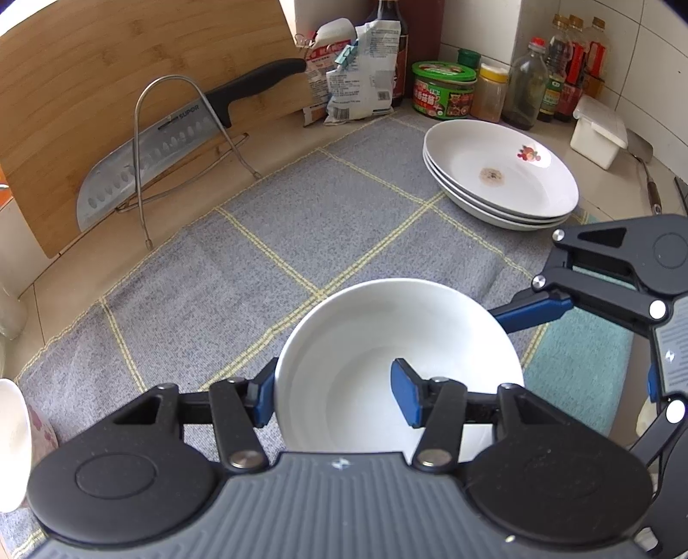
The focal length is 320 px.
<question>how about the cleaver at x=142, y=159, is it farther than 0.1 meters from the camera
(Y/N)</question>
<answer>Y</answer>
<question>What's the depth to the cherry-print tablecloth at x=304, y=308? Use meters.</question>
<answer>no cherry-print tablecloth in this image</answer>
<question>Give a pixel on a bamboo board, and its distance along the optical axis in meters.</question>
<answer>x=108, y=86, 0.192 meters</answer>
<question>How far from the camera would you say the point at x=104, y=331 is? Use meters.</question>
<answer>0.223</answer>
<question>Work out how far the teal cloth is from the camera's viewpoint. Use meters.</question>
<answer>0.202</answer>
